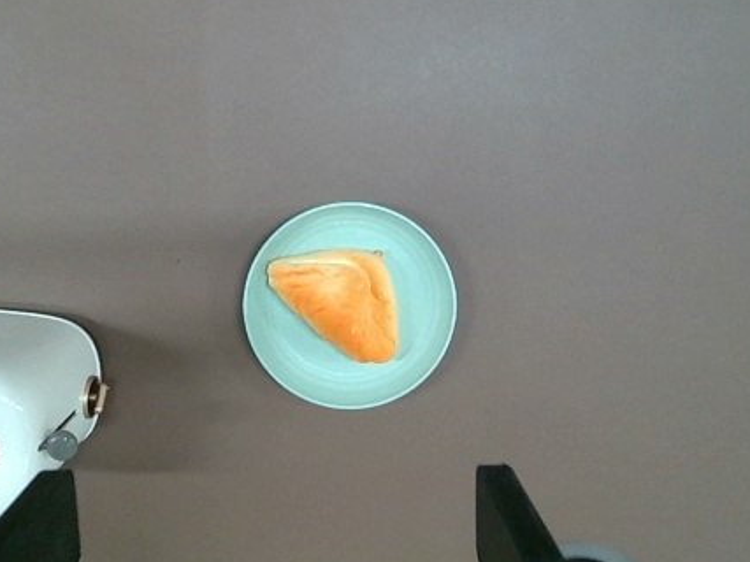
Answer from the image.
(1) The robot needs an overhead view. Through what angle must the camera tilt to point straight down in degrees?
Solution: 13°
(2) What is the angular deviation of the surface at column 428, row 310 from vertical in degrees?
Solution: 85°
